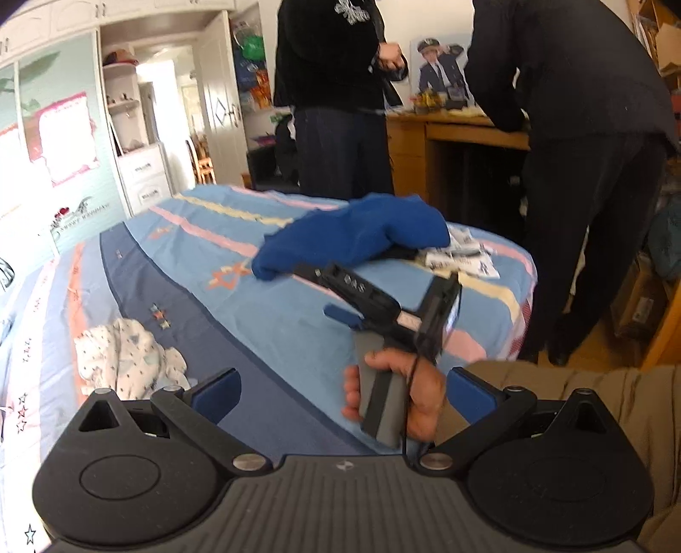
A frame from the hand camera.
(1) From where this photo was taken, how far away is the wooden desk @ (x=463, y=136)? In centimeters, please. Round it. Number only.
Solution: 112
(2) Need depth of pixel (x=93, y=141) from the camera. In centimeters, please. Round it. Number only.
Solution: 161
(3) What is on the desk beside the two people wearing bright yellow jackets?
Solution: The two people are wearing dark clothing rather than bright yellow jackets, and a picture of a person in a cap is at the desk.
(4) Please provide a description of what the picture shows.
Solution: A hand holds a gripping device in front of a bed with a striped cover and several pieces of fabric on it, while two people in dark clothing stand near a wooden desk.
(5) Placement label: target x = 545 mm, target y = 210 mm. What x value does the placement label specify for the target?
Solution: The placement label specifies a target x value of 545 mm.
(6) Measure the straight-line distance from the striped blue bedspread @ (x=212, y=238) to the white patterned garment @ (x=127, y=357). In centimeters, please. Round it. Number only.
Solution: 58
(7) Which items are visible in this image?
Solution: Bed, striped bedspread, pieces of fabric, wooden desk, framed picture, door, shelves, drawers, gripper, hand, two people
